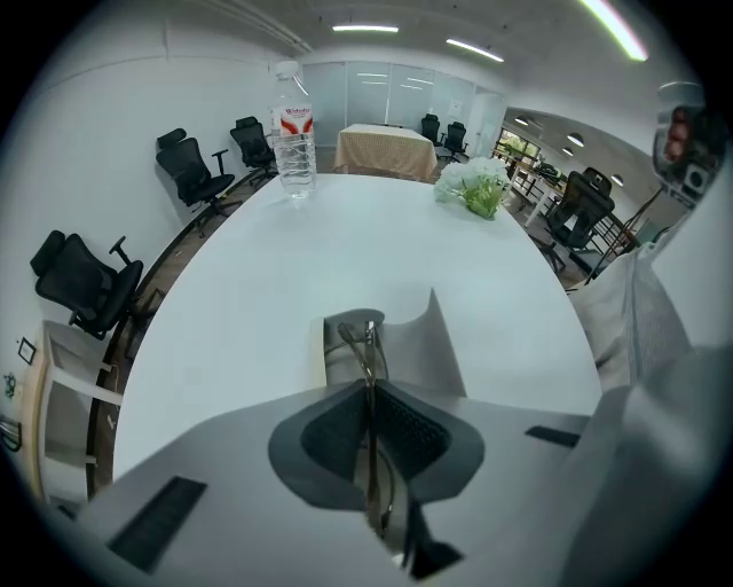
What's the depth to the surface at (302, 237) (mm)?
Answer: About 226 mm.
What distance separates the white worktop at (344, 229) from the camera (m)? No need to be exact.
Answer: The white worktop at (344, 229) sits about 0.24 m away.
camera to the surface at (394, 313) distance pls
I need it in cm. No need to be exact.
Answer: The depth is 17 cm.
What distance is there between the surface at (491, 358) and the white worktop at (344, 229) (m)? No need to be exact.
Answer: Just about 0.24 m.
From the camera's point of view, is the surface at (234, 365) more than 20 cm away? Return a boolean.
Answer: false
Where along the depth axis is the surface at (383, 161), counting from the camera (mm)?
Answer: Close to 1358 mm.
